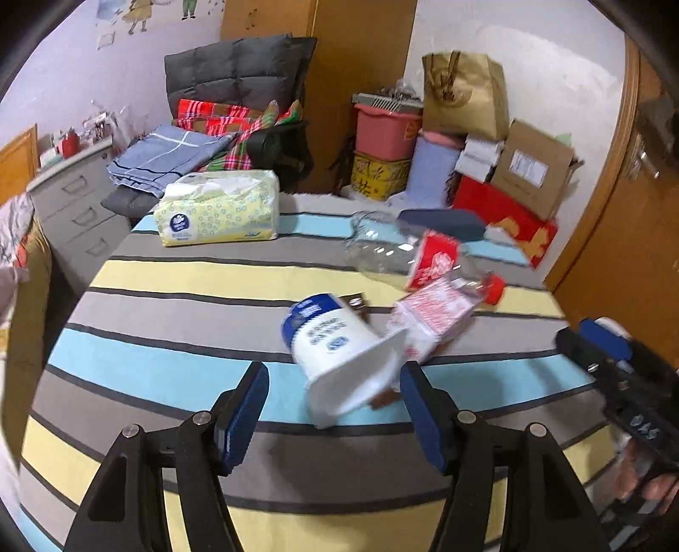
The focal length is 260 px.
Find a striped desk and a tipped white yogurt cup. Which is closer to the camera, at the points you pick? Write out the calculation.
Striped desk: at (170, 374), depth ≈ 15.0 cm
Tipped white yogurt cup: at (340, 357), depth ≈ 12.1 cm
Comparison: 12.1 < 15.0
Answer: tipped white yogurt cup
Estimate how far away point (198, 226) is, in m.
0.231
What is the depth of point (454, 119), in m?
0.636
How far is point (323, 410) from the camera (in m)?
0.134
